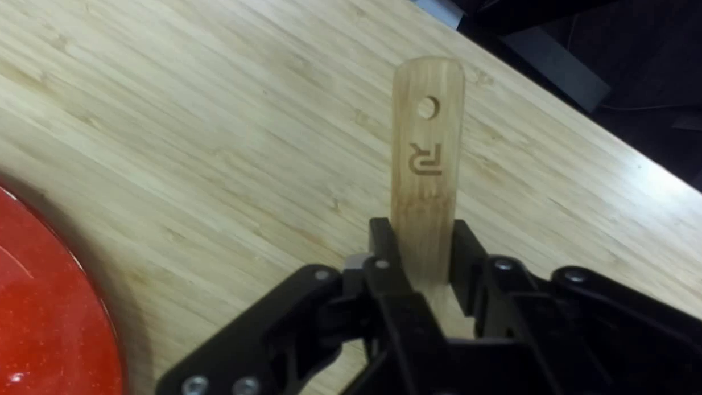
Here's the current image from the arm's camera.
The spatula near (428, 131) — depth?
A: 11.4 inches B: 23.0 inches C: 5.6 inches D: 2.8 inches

C: 5.6 inches

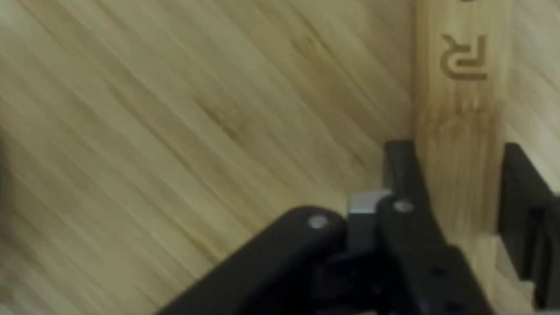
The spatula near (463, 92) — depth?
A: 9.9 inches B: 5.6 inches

B: 5.6 inches

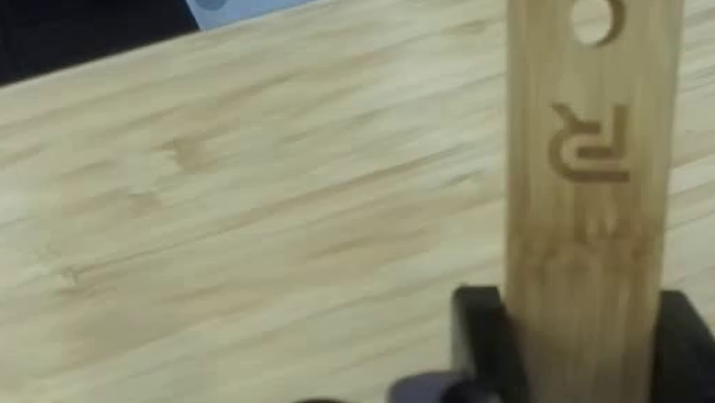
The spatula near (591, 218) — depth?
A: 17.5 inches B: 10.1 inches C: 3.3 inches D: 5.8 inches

D: 5.8 inches

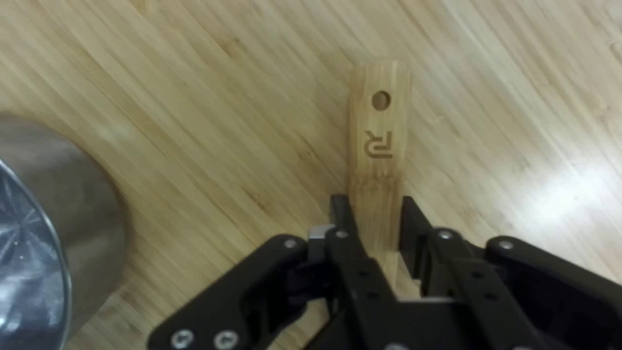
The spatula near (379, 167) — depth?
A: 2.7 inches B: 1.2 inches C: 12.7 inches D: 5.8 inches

D: 5.8 inches

